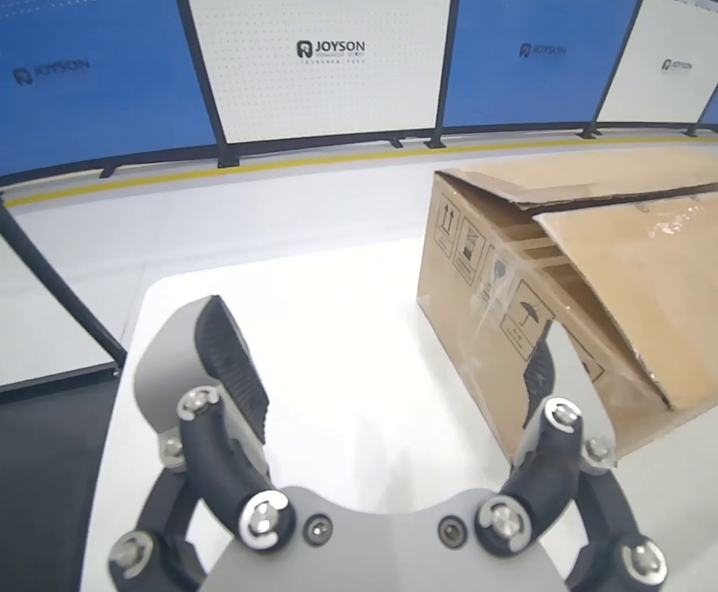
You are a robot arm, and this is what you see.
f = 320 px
Question: What's the difference between how far point x=53, y=282 is and how far the box at x=616, y=287 is from the camera, in meters? Roughly is fine. Digits only.
Answer: 0.3

Question: What's the difference between how far point x=304, y=54 is and how far point x=712, y=217 is from the camera, in meters? Roughly is fine. Digits only.
Answer: 1.7

Question: What's the difference between how far point x=409, y=97 is and how far point x=333, y=440 is from the camera, in meters? Roughly is fine. Digits only.
Answer: 1.9

Question: I need to know if point x=596, y=72 is closer than 4 m to the camera.
Answer: Yes

Question: Taking depth into account, what's the distance between point x=712, y=217 and point x=333, y=440, in meters? Roughly is fine. Digits only.
Answer: 0.3

